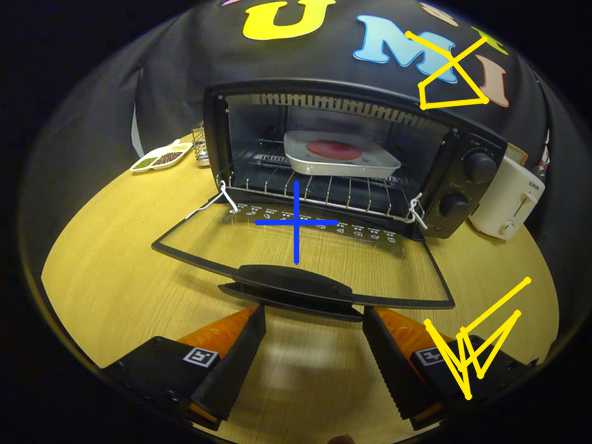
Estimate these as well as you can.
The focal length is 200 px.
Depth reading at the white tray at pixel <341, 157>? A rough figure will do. 25 centimeters
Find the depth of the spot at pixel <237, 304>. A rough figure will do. 17 centimeters
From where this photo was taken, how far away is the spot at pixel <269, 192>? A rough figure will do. 24 centimeters
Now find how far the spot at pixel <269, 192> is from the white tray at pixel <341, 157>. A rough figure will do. 11 centimeters
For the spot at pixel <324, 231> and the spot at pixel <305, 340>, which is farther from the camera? the spot at pixel <324, 231>
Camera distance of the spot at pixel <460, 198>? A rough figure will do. 17 centimeters
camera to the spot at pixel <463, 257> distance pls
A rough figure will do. 21 centimeters
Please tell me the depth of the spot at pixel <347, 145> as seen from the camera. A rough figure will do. 28 centimeters
